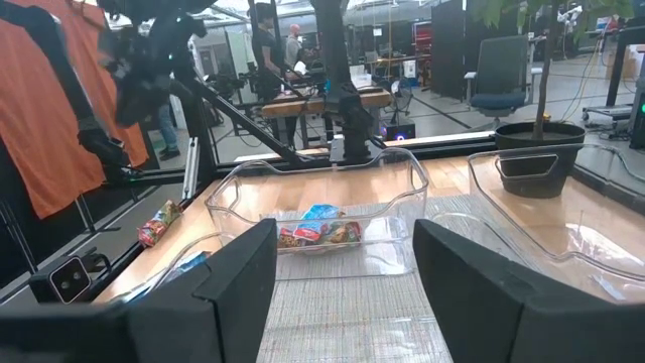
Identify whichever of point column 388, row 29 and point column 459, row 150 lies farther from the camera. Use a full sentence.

Of point column 388, row 29 and point column 459, row 150, the one sitting further away is point column 388, row 29.

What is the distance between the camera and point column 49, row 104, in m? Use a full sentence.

The camera depth at point column 49, row 104 is 2.358m.

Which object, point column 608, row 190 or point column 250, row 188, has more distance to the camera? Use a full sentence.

Between point column 608, row 190 and point column 250, row 188, the more distant from the lens is point column 250, row 188.

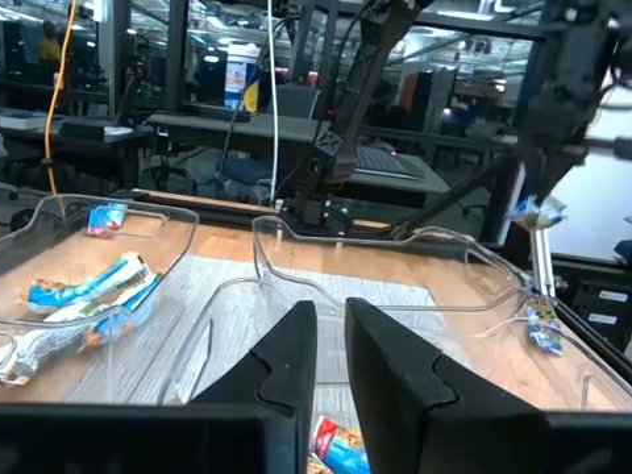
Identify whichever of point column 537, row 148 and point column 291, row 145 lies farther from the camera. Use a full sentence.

Of point column 537, row 148 and point column 291, row 145, the one sitting further away is point column 291, row 145.

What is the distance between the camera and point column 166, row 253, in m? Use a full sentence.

The camera depth at point column 166, row 253 is 0.609m.

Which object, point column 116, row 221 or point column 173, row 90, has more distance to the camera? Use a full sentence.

Between point column 116, row 221 and point column 173, row 90, the more distant from the lens is point column 173, row 90.

